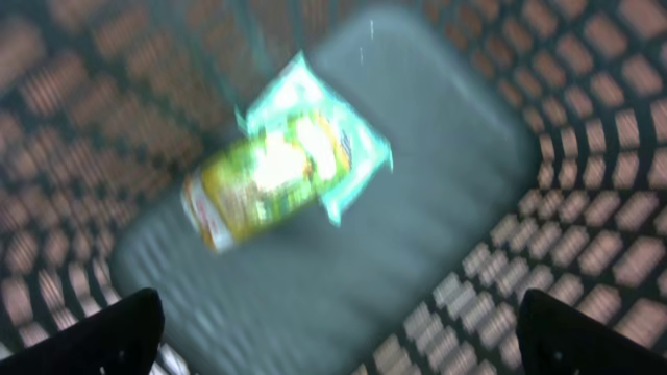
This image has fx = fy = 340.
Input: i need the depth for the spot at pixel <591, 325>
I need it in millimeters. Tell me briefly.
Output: Close to 67 mm.
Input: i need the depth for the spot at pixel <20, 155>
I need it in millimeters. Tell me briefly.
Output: 166 mm or so.
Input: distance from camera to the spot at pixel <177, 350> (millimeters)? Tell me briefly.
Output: Maybe 288 mm.
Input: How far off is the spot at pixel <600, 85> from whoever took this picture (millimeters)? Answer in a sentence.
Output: I'd say 223 mm.
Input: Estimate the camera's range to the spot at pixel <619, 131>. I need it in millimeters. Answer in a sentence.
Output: Its depth is about 226 mm.
